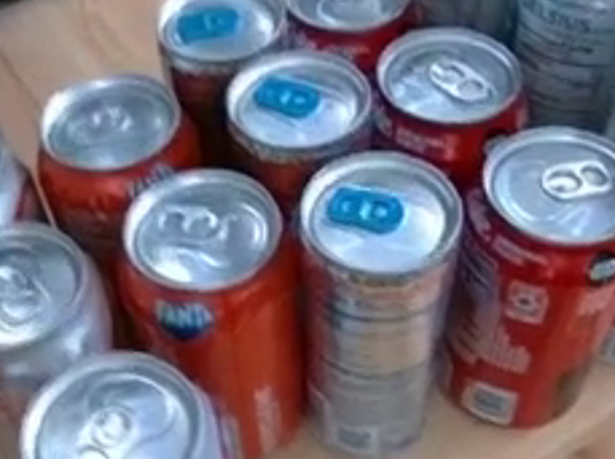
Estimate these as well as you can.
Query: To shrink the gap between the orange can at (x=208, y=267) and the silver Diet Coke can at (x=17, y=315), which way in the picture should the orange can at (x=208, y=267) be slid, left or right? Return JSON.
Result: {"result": "left"}
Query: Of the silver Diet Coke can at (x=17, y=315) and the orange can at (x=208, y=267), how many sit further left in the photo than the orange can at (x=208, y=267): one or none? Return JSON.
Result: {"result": "one"}
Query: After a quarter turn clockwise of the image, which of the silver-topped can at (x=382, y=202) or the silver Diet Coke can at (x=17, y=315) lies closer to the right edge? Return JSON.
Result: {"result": "the silver-topped can"}
